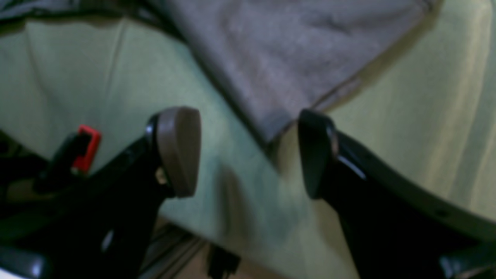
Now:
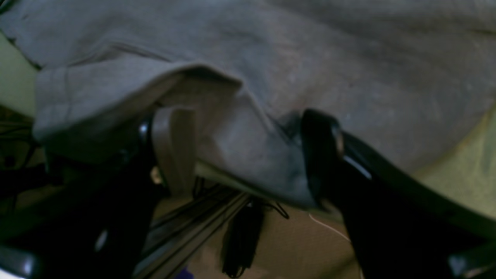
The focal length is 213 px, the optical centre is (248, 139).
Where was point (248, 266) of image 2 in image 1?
[233, 273]
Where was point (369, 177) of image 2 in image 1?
on the gripper
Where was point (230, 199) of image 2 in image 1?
hidden
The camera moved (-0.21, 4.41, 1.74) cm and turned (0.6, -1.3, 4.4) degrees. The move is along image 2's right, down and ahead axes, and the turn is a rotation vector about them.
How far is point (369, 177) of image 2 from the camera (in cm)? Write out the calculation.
Match in image 1: it moves with the camera, so can't triangulate
Estimated depth ~ 6.5 cm
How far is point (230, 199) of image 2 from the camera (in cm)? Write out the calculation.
Match in image 1: hidden, so can't triangulate
Estimated depth ~ 48.6 cm
